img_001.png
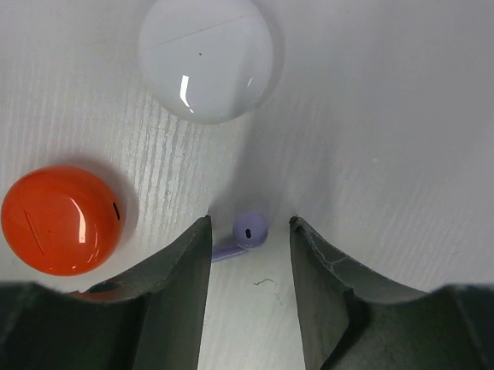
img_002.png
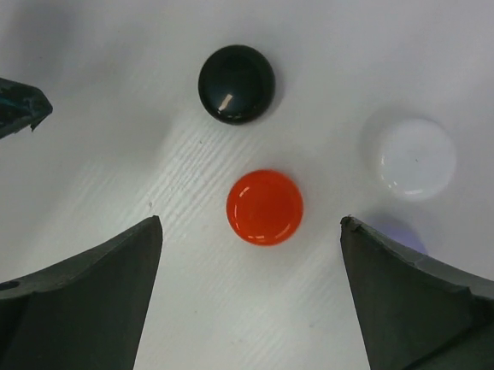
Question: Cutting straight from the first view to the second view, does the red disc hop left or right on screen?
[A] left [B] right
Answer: B

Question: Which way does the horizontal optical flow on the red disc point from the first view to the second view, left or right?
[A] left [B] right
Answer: B

